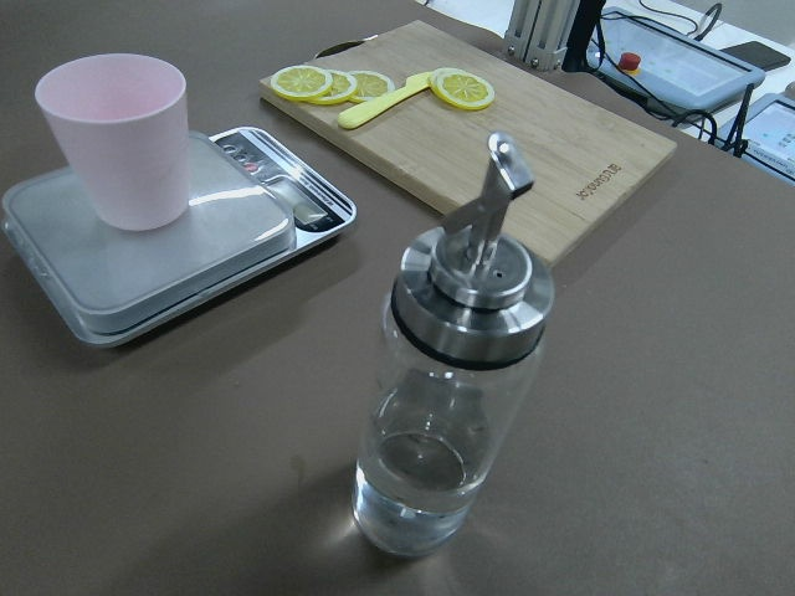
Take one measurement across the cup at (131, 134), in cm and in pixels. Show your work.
Real span ≈ 7.0 cm
Opposite edges: (71, 165), (185, 108)
Span in pixels = √((185 - 71)² + (165 - 108)²) = 127 px
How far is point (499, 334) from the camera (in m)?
0.171
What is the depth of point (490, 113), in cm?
54.5
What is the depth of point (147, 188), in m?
0.332
